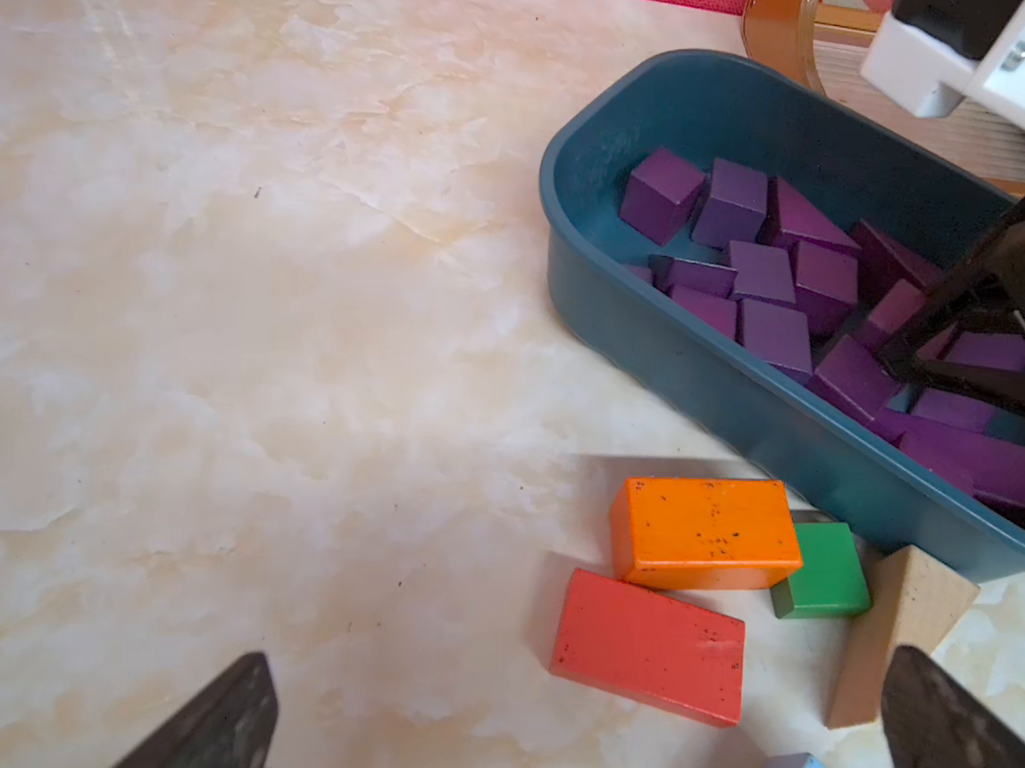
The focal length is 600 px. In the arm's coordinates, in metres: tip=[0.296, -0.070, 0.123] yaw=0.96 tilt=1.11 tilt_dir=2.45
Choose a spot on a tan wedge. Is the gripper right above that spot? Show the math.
Tan wedge: pixel (897, 621)
Going straight down, the gripper lands at: (513, 741)
Gap right in the image ≈ 0.120 m
Gap up in the image ≈ 0.030 m
Image right, in the arm's axes = (cos(yaw), sin(yaw)) = (cos(0.96), sin(0.96)) = (0.574, 0.819)
Image up, in the arm's axes = (-sin(yaw), cos(yaw)) = (-0.819, 0.574)
Move = gap right × image right + gap up × image up = 0.120 × (0.574, 0.819) + 0.030 × (-0.819, 0.574) = (0.044, 0.115) m
Goal = tip + move = (0.296, -0.070) + (0.044, 0.115) = (0.340, 0.045) m
Length of the move = √(0.044² + 0.115²) = 0.123 m
Lined up (within 0.02 m)? 0.123 ≥ 0.02, so no
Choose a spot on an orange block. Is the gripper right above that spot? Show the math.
Orange block: pixel (704, 532)
Going straight down, the gripper lands at: (513, 741)
Gap right in the image ≈ 0.059 m
Gap up in the image ≈ 0.055 m
Image right, in the arm's axes = (cos(yaw), sin(yaw)) = (cos(0.96), sin(0.96)) = (0.574, 0.819)
Image up, in the arm's axes = (-sin(yaw), cos(yaw)) = (-0.819, 0.574)
Move = gap right × image right + gap up × image up = 0.059 × (0.574, 0.819) + 0.055 × (-0.819, 0.574) = (-0.011, 0.080) m
Goal = tip + move = (0.296, -0.070) + (-0.011, 0.080) = (0.285, 0.010) m
Length of the move = √((-0.011)² + 0.080²) = 0.081 m
Lined up (within 0.02 m)? 0.081 ≥ 0.02, so no
